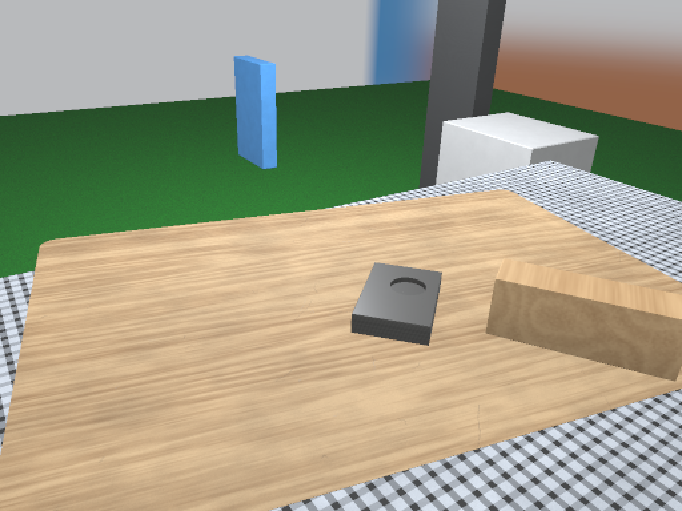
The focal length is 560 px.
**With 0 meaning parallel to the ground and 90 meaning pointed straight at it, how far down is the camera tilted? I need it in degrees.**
27

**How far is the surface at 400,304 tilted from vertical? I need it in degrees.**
90

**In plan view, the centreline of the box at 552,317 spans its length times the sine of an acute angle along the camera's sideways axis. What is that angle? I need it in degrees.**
68

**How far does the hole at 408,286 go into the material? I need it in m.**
0.005

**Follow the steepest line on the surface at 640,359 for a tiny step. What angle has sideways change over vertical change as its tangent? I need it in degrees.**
0

